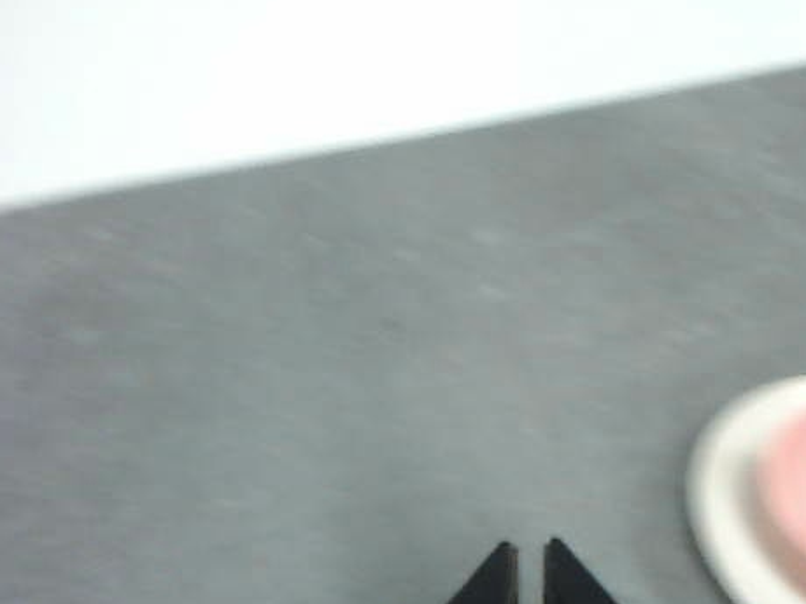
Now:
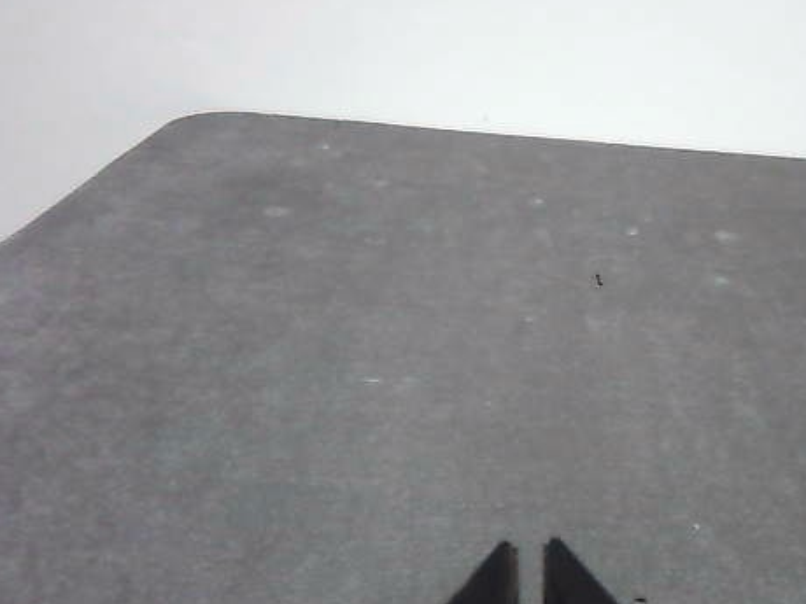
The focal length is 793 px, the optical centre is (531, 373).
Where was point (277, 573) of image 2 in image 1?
out of view
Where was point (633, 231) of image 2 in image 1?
[409, 257]
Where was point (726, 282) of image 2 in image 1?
[495, 293]
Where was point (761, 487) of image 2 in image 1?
[546, 500]
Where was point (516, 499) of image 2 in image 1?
[368, 577]
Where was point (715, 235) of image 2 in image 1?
[479, 237]
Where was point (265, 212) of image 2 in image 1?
[68, 339]
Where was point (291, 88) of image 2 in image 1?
[40, 176]
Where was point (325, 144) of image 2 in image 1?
[95, 230]
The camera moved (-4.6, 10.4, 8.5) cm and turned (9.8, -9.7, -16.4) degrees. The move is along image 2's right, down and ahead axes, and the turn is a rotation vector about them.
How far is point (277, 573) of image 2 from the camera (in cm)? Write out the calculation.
Match in image 1: out of view, so can't triangulate
Estimated depth: about 27.0 cm
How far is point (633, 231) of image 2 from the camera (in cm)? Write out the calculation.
Match in image 1: (409, 257)
Lens distortion: small
With the camera's turn undone = (409, 257) rotated by (-9.8, 9.7, 16.4) degrees = (561, 382)
Parallax in y = 382 - 231 = 151 px
Pixels from centre = 382 - 373 = 9 px
Depth = (focal length * move down - pixels from centre * move ahead) / parallax = (793 * 10.4 - 9 * 8.5) / 151 = (8247.2 - 76.5) / 151 = 8170.7 / 151 = 54.1 cm
